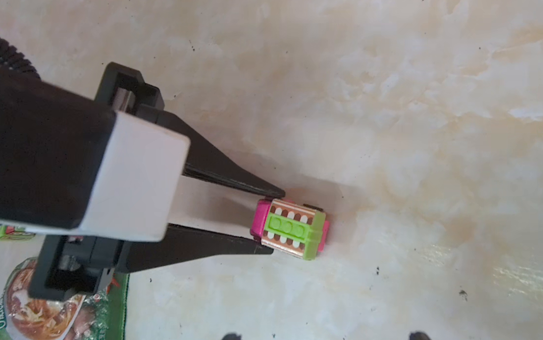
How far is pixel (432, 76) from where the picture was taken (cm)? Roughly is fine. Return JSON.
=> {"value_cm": 19}
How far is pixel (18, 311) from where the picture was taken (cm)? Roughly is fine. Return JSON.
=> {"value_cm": 31}
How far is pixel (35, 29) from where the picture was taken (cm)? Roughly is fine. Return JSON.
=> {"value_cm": 47}
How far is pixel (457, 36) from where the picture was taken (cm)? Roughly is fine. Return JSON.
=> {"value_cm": 18}
